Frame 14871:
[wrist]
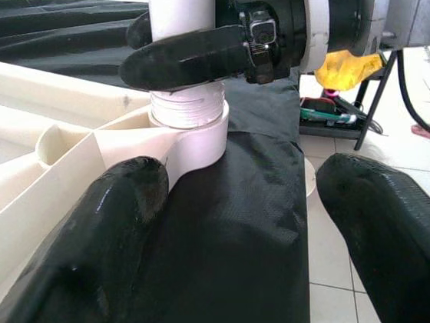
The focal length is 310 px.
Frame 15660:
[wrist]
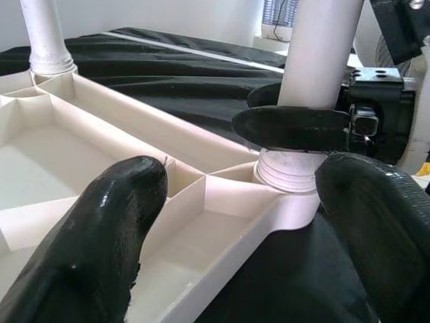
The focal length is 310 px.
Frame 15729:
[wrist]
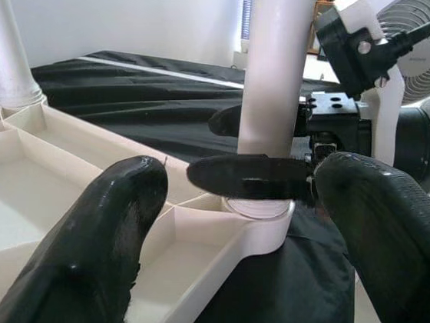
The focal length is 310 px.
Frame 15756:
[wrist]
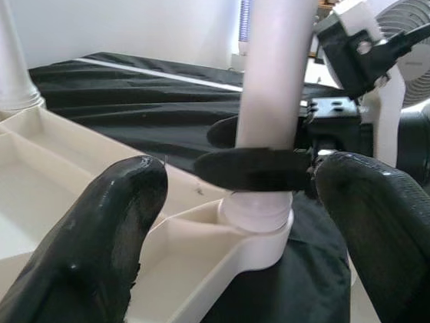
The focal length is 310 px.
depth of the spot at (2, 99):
36.6 centimetres
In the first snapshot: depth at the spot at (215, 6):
17.2 centimetres
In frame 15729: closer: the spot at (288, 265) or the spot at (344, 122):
the spot at (344, 122)
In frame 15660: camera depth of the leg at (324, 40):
17.3 centimetres
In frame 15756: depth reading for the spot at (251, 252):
23.6 centimetres
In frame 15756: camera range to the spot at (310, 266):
25.9 centimetres
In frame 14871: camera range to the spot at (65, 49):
49.1 centimetres
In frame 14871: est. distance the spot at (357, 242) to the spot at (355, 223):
0.5 centimetres
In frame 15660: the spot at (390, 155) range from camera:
16.9 centimetres
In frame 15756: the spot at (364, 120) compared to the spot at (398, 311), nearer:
the spot at (398, 311)
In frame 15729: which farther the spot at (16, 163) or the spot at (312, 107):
the spot at (16, 163)
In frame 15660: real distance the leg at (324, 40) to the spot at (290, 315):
17.2 centimetres
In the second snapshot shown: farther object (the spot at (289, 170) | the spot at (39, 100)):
the spot at (39, 100)
